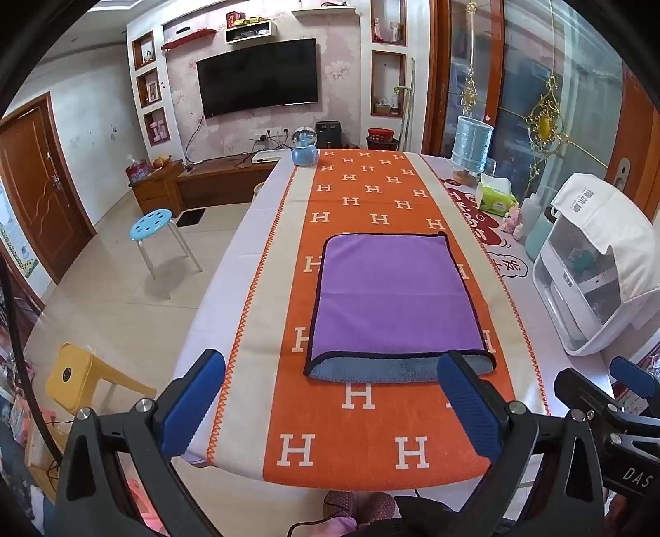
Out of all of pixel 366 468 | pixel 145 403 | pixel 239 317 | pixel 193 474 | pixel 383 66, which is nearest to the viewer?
pixel 145 403

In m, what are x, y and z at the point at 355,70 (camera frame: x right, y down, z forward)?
(0.233, -1.799, 1.628)

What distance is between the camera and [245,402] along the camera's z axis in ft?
1.042

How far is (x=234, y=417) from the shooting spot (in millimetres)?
301

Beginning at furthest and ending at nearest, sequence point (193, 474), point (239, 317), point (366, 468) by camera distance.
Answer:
point (193, 474) → point (239, 317) → point (366, 468)

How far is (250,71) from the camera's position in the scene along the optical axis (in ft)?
5.162

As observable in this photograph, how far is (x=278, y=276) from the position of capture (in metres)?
0.490

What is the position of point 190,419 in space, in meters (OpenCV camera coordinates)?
(-0.050, 0.051, 0.072)

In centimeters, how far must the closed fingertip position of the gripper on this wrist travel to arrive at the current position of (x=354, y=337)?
26.6

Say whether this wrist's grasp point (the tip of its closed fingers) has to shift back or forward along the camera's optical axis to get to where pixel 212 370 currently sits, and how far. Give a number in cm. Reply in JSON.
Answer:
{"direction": "back", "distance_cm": 3.5}

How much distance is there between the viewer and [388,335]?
387mm

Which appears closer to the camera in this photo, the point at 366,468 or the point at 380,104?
the point at 366,468

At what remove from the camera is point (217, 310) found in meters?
0.435

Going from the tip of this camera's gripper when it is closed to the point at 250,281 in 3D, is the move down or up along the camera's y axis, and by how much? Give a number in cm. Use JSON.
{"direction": "up", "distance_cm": 3.1}

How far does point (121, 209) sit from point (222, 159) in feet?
5.870

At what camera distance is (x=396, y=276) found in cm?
47.7

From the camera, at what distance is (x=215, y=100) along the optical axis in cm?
175.8

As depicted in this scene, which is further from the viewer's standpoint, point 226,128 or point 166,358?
point 226,128

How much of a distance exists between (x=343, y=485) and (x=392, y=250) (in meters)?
0.446

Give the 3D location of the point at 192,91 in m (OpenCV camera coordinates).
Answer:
(-1.313, -1.812, 1.676)

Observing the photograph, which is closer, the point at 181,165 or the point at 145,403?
the point at 145,403

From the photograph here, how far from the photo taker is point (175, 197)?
6.817ft

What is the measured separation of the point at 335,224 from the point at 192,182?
2094 mm

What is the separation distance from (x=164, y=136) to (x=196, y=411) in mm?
2942

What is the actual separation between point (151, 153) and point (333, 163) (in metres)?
2.438

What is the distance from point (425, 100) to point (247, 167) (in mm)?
1594

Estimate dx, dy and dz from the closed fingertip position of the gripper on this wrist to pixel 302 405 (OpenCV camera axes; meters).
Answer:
(-0.036, 0.137, 0.187)
